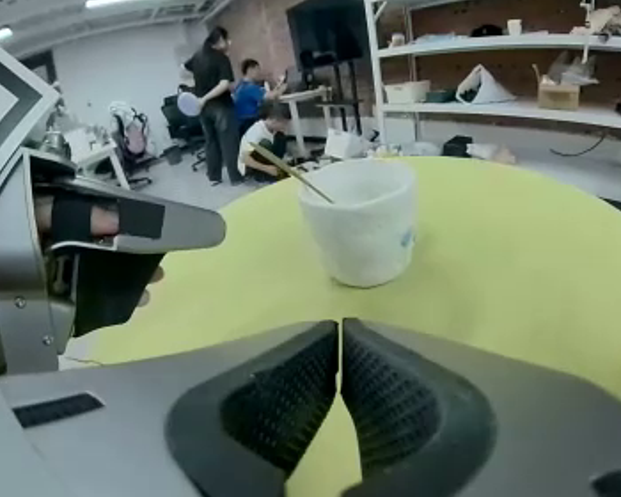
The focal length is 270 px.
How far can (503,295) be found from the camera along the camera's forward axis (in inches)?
8.03

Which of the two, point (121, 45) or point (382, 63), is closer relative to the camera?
point (382, 63)

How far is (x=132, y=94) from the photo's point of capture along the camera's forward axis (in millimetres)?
4423

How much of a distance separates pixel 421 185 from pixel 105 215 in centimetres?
40.0

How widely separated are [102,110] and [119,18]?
1.848 m

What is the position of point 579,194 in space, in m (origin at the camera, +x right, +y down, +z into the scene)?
(0.380, -0.056, 0.271)

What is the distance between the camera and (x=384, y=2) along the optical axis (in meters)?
1.525

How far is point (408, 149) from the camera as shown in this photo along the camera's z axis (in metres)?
2.002

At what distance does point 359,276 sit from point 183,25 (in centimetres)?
681.1

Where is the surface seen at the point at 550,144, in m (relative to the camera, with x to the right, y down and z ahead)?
(1.999, -0.763, 1.606)

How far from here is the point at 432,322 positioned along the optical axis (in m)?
0.209

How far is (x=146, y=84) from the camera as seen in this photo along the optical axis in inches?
176.28

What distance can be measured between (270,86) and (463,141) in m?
3.446

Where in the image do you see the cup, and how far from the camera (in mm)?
(361, 222), 200 mm

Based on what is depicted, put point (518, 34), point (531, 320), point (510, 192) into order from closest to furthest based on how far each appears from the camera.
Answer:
point (531, 320), point (510, 192), point (518, 34)

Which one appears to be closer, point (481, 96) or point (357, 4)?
point (481, 96)

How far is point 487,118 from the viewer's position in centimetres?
190.3

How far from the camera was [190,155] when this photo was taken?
4787 millimetres
